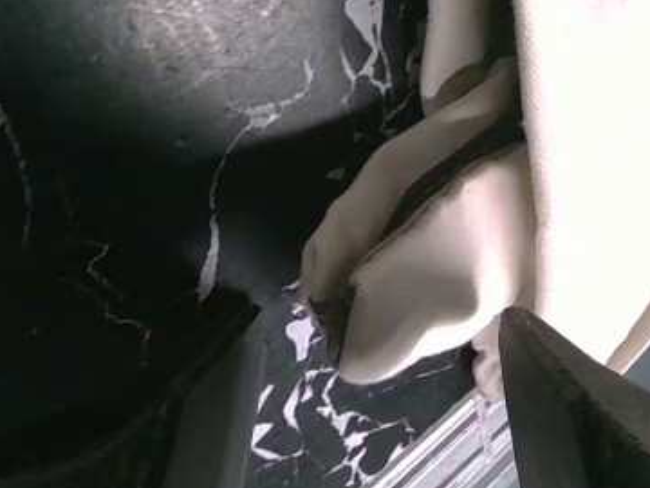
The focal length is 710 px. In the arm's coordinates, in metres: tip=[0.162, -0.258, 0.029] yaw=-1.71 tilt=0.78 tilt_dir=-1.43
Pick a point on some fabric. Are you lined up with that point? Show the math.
Fabric: at (640, 35)
Where the gripper would land if it went straight down: (322, 276)
Offset right in the picture ≈ 0.072 m
Offset up in the picture ≈ 0.044 m
Picture right, in the arm's axes = (cos(yaw), sin(yaw)) = (cos(-1.71), sin(-1.71)) = (-0.139, -0.990)
Picture up, in the arm's axes = (-sin(yaw), cos(yaw)) = (0.990, -0.139)
Move = offset right · picture right + offset up · picture up = 0.072 · (-0.139, -0.990) + 0.044 · (0.990, -0.139) = (0.034, -0.077) m
Target = tip + move = (0.162, -0.258) + (0.034, -0.077) = (0.196, -0.335) m
Length of the move = √(0.034² + (-0.077)²) = 0.084 m
Lined up (within 0.02 m)? 0.084 ≥ 0.02, so no
